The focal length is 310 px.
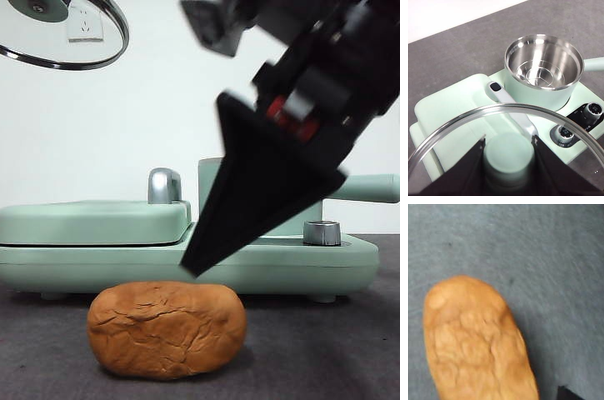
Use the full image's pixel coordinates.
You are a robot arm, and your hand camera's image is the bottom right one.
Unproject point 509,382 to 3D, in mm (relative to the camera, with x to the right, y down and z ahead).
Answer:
(2, 38, 148)

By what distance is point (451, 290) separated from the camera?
0.161 metres

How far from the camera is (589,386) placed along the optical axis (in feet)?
0.640

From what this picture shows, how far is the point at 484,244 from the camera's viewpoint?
0.727 ft

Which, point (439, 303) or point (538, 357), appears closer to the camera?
point (439, 303)

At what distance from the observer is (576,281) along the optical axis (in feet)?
0.716

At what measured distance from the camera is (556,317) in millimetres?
208

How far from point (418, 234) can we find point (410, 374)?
0.099 metres

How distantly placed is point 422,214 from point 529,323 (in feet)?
0.359

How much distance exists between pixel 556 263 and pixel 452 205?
0.086m

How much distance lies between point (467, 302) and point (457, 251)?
0.071 meters

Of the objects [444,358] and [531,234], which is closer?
[444,358]

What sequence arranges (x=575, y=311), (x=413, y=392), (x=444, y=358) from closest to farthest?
1. (x=444, y=358)
2. (x=413, y=392)
3. (x=575, y=311)

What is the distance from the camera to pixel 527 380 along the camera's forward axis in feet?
0.493

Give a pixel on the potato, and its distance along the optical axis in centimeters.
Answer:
(482, 361), 14.9 centimeters

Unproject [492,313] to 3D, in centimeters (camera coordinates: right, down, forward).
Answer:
(-0.7, 0.6, 15.7)

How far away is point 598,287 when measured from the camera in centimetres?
21.8

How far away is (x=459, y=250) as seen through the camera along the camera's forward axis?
21.9 centimetres
